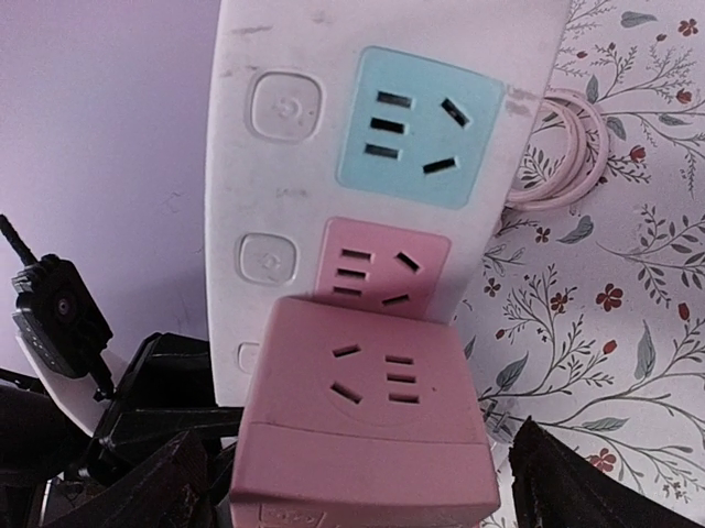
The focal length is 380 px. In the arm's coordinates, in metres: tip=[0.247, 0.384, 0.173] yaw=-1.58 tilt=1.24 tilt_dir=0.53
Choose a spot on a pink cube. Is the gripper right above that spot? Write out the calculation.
Pink cube: pixel (364, 428)
Spot straight below the gripper: (593, 423)
Error right in the image ≈ 0.021 m (measured parallel to the ground, though from here the point appears left of the landing spot)
Error up in the image ≈ 0.005 m
Image right, in the arm's axes = (cos(yaw), sin(yaw)) = (cos(-1.58), sin(-1.58)) = (-0.009, -1.000)
Image up, in the arm's axes = (-sin(yaw), cos(yaw)) = (1.000, -0.009)
Move = error right · image right + error up · image up = 0.021 · (-0.009, -1.000) + 0.005 · (1.000, -0.009) = (0.005, -0.021) m
Target = tip + move = (0.247, 0.384) + (0.005, -0.021) = (0.252, 0.363) m
Distance to move = √(0.005² + (-0.021)²) = 0.022 m
Lined up (within 0.02 m)? 0.022 ≥ 0.02, so no
